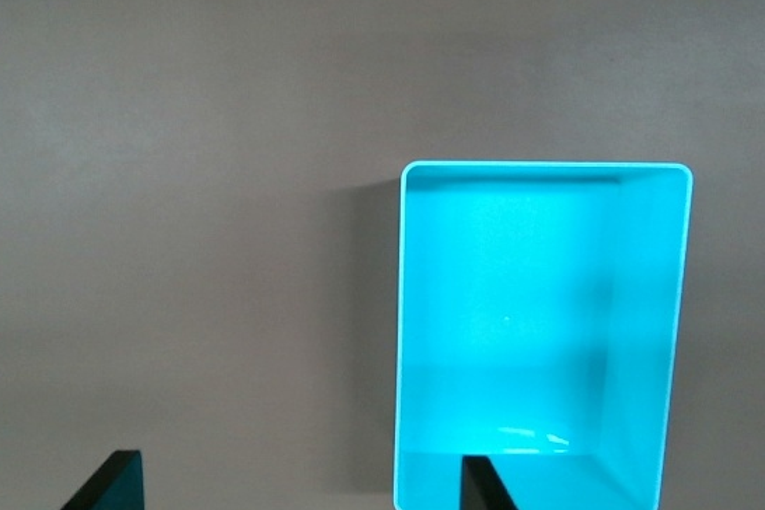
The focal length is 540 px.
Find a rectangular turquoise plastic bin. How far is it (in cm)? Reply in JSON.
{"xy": [540, 278], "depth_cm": 55.5}
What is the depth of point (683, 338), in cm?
56.3
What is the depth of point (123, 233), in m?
0.563
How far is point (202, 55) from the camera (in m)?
0.535
